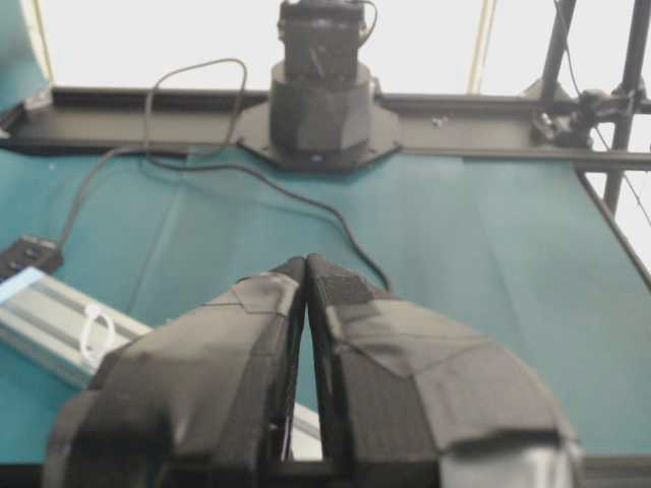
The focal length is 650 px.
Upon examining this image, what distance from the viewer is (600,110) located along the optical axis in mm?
818

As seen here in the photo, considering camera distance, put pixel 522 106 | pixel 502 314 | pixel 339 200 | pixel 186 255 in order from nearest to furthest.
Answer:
pixel 502 314, pixel 186 255, pixel 339 200, pixel 522 106

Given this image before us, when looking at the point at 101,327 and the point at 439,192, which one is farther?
the point at 439,192

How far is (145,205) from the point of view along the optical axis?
2.288 ft

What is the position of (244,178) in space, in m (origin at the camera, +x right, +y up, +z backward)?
(-0.071, 0.054, -0.747)

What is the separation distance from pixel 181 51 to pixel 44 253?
0.969 meters

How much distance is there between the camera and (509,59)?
1.469 metres

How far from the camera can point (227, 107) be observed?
92.3 cm

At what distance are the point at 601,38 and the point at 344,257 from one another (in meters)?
1.014

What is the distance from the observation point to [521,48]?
1456 mm

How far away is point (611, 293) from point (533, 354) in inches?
4.84

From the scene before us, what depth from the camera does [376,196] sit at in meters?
0.716

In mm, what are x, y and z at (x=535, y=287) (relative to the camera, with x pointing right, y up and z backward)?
(204, -55, -589)

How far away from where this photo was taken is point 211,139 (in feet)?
2.709

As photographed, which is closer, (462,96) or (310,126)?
(310,126)

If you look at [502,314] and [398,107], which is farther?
[398,107]

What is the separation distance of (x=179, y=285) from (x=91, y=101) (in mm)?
460

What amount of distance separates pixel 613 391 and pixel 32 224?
55.0 centimetres

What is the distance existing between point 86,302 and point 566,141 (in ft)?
2.001

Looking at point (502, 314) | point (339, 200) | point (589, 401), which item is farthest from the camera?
point (339, 200)

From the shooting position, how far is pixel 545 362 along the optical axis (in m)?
0.510

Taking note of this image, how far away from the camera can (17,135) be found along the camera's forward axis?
2.729ft

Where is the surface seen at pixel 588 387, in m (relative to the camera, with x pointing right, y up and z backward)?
(0.209, -0.121, -0.489)
